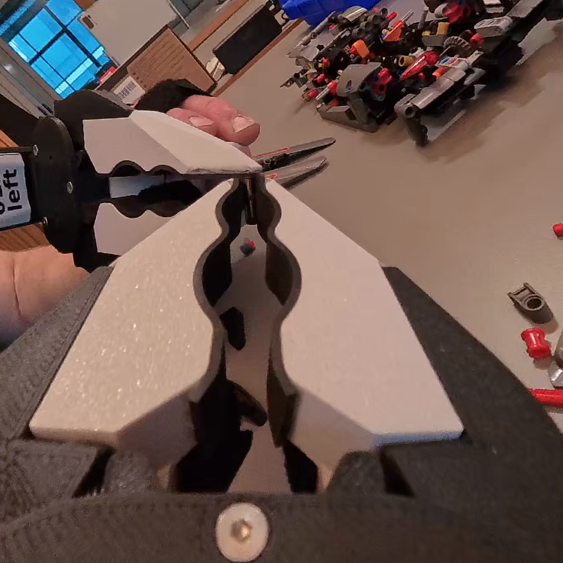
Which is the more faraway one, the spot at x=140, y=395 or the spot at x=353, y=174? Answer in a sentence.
Given the spot at x=140, y=395 and the spot at x=353, y=174, the farther one from the lens is the spot at x=353, y=174.
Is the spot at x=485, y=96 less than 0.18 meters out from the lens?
no
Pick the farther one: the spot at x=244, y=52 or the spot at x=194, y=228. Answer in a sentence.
Between the spot at x=194, y=228 and the spot at x=244, y=52, the one that lies farther from the camera is the spot at x=244, y=52.
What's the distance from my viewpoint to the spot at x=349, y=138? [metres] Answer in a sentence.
Measured from the camera, the spot at x=349, y=138 is 0.359 meters away.
